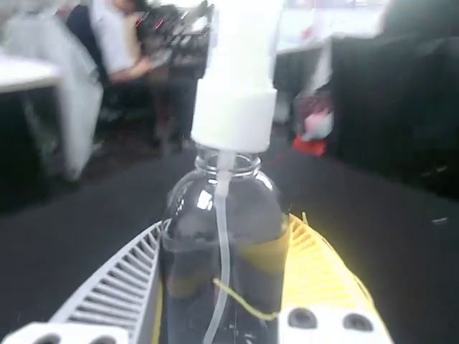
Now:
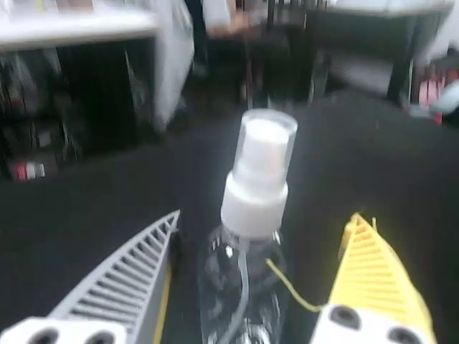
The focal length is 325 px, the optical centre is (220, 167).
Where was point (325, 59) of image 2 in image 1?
hidden
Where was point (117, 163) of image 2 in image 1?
[19, 222]
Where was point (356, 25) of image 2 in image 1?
hidden
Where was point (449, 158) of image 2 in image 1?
[313, 176]
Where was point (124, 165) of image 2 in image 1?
[26, 223]
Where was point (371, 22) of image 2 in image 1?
hidden
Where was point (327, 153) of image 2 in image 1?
hidden
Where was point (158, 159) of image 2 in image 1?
[62, 212]
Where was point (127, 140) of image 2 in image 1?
[36, 193]
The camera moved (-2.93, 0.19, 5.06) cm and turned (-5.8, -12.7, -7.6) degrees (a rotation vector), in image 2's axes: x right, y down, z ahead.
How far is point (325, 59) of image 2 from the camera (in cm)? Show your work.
In image 1: hidden, so can't triangulate
Depth by eye ≈ 167.6 cm
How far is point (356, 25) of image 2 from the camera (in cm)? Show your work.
In image 1: hidden, so can't triangulate
Depth by eye ≈ 157.3 cm
